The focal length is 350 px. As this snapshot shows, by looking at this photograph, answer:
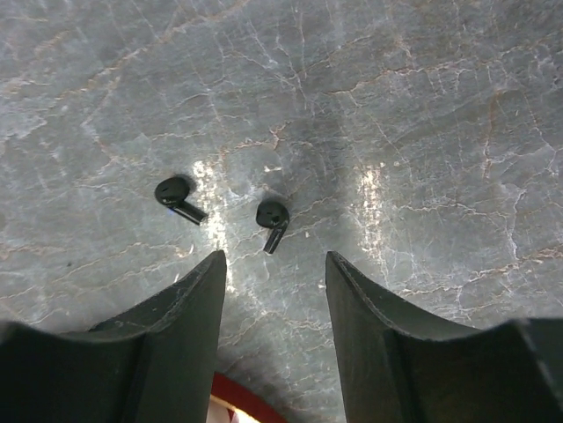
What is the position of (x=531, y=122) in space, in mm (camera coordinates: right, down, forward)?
(124, -44, 168)

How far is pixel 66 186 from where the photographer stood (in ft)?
0.649

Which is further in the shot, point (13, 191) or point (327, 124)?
point (13, 191)

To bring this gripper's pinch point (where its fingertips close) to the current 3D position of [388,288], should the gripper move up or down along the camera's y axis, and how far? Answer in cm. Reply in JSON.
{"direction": "down", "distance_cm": 2.3}

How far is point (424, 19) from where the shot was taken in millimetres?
159

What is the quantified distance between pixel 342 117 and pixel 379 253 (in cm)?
7.7

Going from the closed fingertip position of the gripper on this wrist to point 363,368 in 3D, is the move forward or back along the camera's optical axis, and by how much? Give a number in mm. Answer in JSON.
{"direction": "back", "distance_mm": 65}

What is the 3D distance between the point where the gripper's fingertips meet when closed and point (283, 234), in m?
0.047

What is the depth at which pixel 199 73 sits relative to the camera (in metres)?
0.175

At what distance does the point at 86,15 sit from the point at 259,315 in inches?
7.39

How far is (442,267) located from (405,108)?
0.295 feet

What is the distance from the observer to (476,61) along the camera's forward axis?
0.162 meters

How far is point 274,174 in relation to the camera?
0.186 meters

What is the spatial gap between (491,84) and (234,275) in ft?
0.551

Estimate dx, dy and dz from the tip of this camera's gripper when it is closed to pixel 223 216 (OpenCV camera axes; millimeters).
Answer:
(-30, -18, 46)

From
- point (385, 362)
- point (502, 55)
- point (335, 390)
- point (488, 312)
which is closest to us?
point (385, 362)

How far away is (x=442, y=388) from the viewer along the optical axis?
2.02 inches

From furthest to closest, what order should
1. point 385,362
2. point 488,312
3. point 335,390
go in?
point 335,390
point 488,312
point 385,362

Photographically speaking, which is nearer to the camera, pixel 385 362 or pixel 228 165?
pixel 385 362

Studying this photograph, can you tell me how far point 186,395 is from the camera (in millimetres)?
84

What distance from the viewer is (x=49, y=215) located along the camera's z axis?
0.669ft

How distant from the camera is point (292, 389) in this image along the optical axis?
0.224m

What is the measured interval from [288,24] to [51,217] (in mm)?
174

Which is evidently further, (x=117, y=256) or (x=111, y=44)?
(x=117, y=256)

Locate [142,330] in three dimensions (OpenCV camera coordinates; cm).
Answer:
(-2.8, 2.4, 7.0)

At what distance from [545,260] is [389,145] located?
108 millimetres

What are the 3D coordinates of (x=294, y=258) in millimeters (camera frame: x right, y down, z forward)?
(8, 27, 198)
